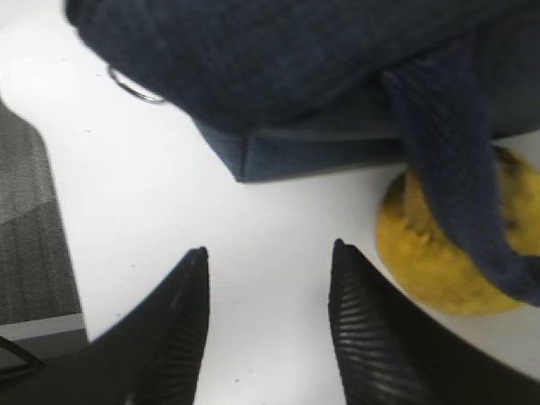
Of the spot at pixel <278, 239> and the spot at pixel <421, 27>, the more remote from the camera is the spot at pixel <278, 239>.
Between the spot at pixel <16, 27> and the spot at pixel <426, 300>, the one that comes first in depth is the spot at pixel <426, 300>.
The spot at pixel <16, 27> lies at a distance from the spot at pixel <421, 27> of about 37.1 cm.
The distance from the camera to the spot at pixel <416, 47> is 7.8 cm.
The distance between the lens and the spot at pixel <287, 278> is 22.5 cm.
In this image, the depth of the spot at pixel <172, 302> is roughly 8.8 cm.
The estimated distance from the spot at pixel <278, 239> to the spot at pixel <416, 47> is 16.5 cm.
